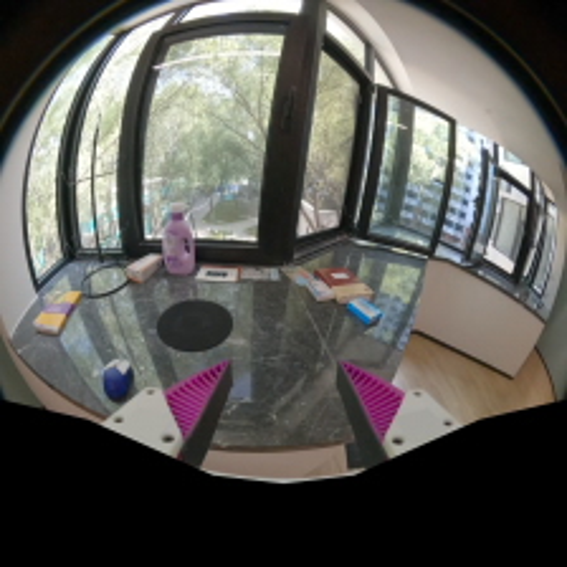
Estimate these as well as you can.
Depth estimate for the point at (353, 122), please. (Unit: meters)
About 1.051 m.

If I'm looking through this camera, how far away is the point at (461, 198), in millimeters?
About 1265 mm.

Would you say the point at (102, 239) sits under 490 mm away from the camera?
No.

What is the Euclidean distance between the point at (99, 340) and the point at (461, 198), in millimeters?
About 2312 mm.

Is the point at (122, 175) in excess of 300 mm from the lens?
Yes.

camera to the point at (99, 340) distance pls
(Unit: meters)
About 0.424 m.

